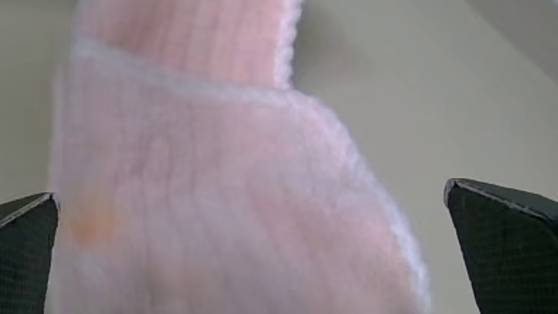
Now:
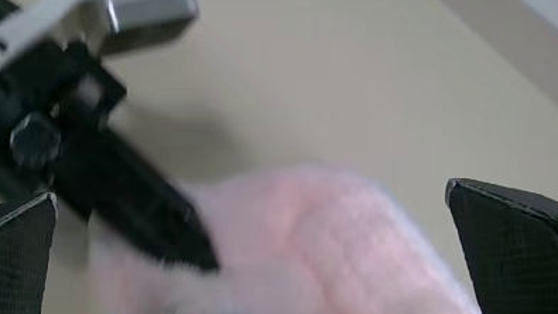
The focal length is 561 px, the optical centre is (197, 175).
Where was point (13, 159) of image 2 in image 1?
moved
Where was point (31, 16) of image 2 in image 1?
moved
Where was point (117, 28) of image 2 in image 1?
moved
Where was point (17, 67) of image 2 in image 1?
moved
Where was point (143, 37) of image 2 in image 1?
moved
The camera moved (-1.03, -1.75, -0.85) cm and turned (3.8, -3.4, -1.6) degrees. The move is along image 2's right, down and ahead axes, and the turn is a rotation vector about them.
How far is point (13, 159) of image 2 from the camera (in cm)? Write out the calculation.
In image 1: it moved, so can't triangulate
Estimated depth ≈ 18.6 cm
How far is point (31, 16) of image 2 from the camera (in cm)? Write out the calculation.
In image 1: it moved, so can't triangulate
Estimated depth ≈ 18.9 cm
